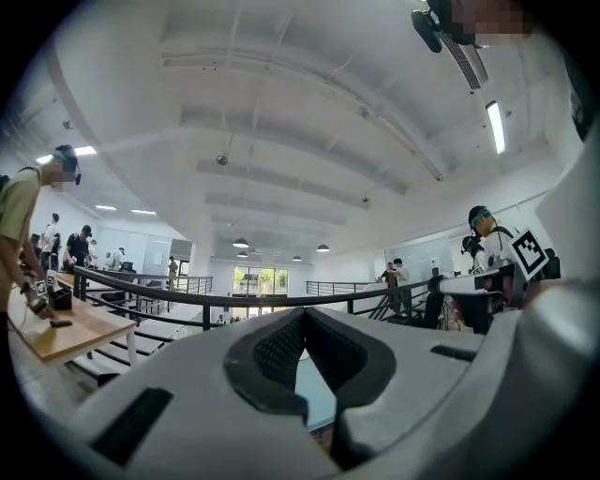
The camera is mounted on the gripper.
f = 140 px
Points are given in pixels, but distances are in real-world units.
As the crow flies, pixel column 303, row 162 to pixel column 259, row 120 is 137 centimetres.
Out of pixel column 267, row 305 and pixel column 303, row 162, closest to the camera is pixel column 267, row 305.
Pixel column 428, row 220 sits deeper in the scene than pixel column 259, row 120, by 115 centimetres.
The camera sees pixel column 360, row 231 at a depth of 545 centimetres.
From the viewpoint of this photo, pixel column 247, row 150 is 268 centimetres away.
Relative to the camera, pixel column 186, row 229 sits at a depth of 345 centimetres.
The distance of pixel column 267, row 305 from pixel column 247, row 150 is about 307 centimetres.
